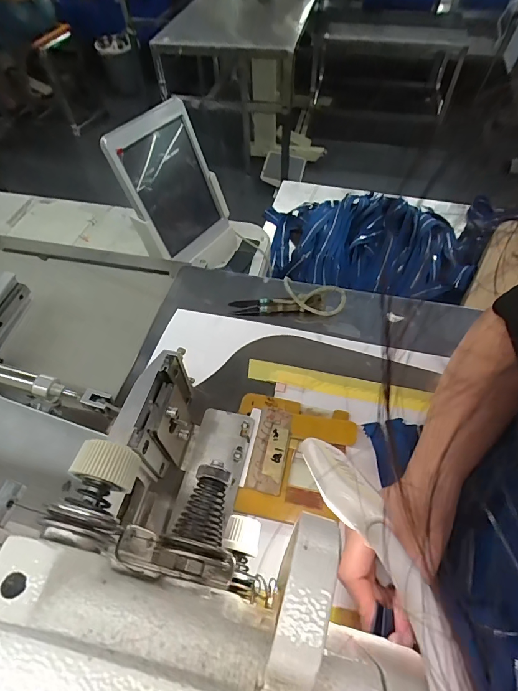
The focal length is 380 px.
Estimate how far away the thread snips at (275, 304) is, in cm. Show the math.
Opposite edges: (232, 308), (323, 303)
Real size ≈ 11.2 cm
Apparent size = √((323 − 232)² + (308 − 303)²) = 91 px
Depth = focal length × real size / apparent size = 380 × 11.2 / 91 = 46.8 cm
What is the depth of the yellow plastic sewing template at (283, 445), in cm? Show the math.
Opposite edges: (292, 401), (292, 524)
Real size ≈ 11.5 cm
Apparent size = 524 − 401 = 123 px
Depth = focal length × real size / apparent size = 380 × 11.5 / 123 = 35.5 cm
